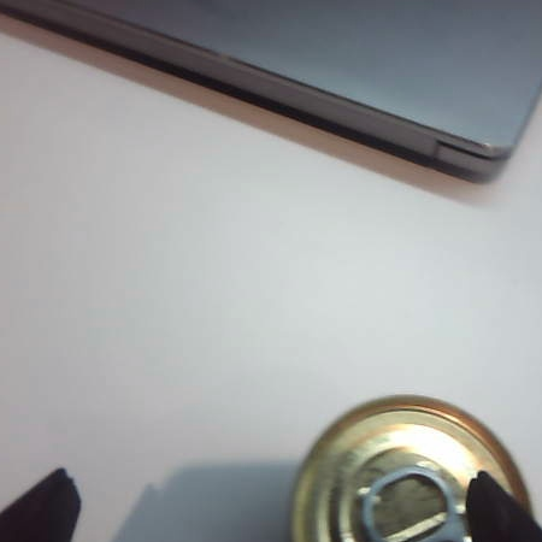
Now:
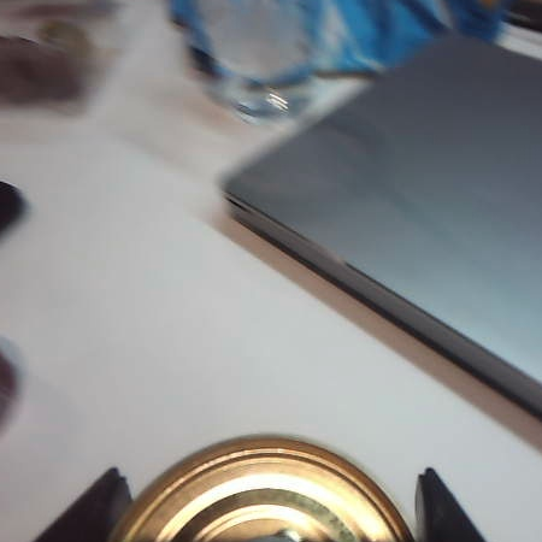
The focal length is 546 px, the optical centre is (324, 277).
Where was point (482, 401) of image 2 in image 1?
[164, 88]
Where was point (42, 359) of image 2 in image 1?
out of view
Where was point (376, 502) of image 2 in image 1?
moved
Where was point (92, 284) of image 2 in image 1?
out of view
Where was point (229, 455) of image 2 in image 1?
moved
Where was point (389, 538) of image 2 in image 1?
moved
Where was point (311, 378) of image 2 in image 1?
[3, 98]
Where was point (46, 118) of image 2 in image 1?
out of view
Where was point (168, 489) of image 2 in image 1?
moved
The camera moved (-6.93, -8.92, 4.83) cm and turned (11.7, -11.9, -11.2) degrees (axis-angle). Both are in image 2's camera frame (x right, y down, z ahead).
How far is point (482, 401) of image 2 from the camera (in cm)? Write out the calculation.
Match in image 1: (164, 88)
Lens distortion: small
Without the rotation = (164, 88) rotated by (-11.7, 11.9, 11.2) degrees = (312, 195)
Disparity in y = 195 - 401 = -206 px
Pixels from centre = 195 - 277 = -82 px
Depth = (focal length * move down - pixels from centre * move ahead) / disparity = (546 * (-8.92) - (-82) * 4.83) / (-206) = (-4870.32 - (-396.06)) / (-206) = -4474.26 / (-206) = 21.7 cm
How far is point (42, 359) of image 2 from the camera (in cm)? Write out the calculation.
Match in image 1: out of view, so can't triangulate
Depth by eye: about 24.5 cm
